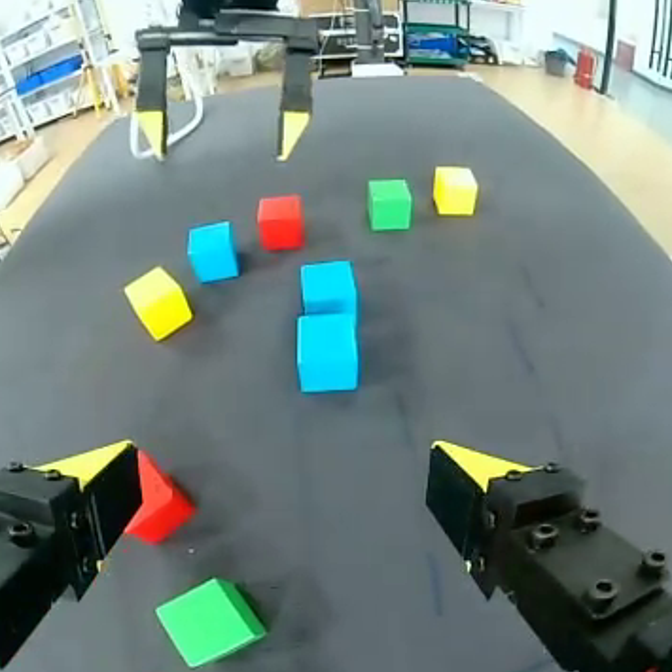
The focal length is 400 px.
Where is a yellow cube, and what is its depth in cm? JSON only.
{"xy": [158, 298], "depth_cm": 23.9}
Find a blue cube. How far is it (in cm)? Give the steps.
Pixel: (212, 247)
Edge pixels: (206, 227), (217, 278)
Apparent span = √((217 − 206)² + (278 − 227)²) = 52 px
Physical span ≈ 3.8 cm
Depth = focal length × physical span / apparent span = 400 × 3.8 / 52 = 29.2 cm
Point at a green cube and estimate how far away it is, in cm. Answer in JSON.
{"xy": [389, 194], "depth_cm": 28.9}
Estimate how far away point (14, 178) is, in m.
2.356
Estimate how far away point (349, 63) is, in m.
3.137
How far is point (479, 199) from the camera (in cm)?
32.5
